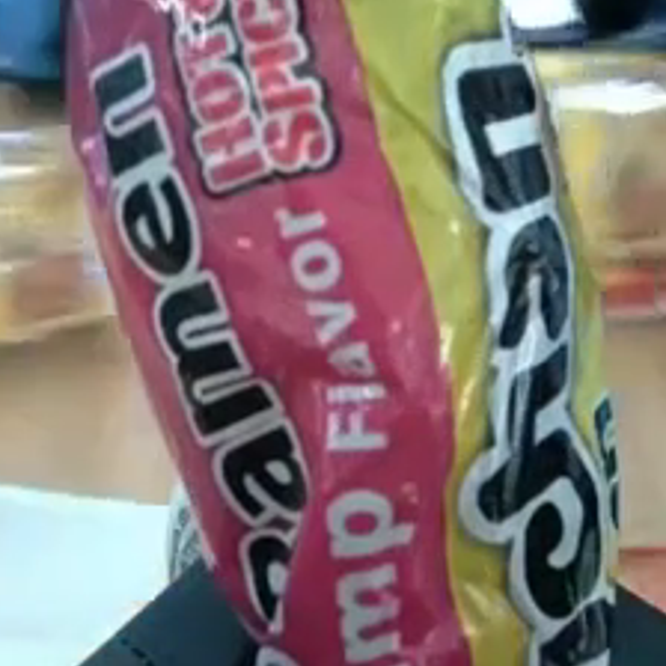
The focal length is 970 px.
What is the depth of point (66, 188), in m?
0.411
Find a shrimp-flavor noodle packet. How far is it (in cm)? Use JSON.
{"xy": [352, 376], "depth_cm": 6.6}
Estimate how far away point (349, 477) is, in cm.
6.5
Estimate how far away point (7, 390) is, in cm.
38.5
